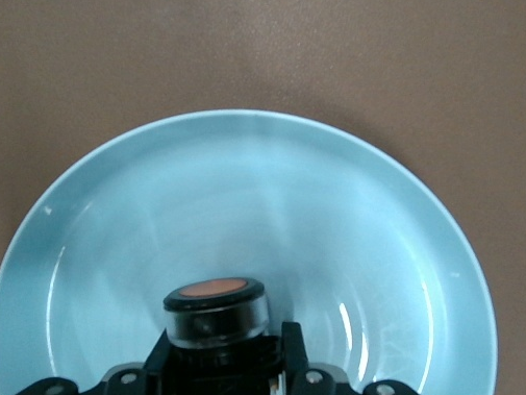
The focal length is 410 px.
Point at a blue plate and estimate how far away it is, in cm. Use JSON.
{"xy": [278, 199], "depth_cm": 15.3}
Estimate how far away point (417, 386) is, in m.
0.162
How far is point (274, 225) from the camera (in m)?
0.155
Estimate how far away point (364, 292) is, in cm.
15.8
